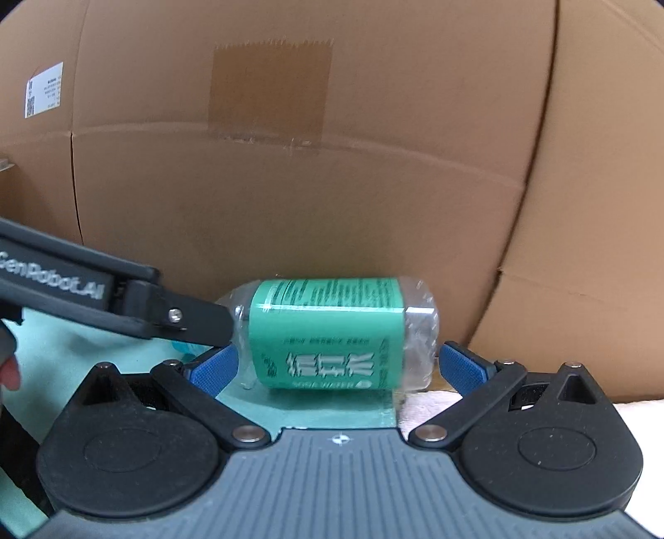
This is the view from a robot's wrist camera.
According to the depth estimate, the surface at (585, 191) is 10.8 centimeters from the camera.
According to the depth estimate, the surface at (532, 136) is 10.7 centimeters from the camera.
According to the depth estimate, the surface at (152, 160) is 14.2 centimeters from the camera.
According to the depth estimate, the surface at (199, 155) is 13.7 centimeters from the camera.
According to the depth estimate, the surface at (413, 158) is 12.3 centimeters from the camera.
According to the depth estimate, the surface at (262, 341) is 12.8 centimeters from the camera.
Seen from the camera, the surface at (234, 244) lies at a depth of 15.7 centimeters.
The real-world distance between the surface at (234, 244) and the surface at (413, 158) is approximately 9.9 centimeters.
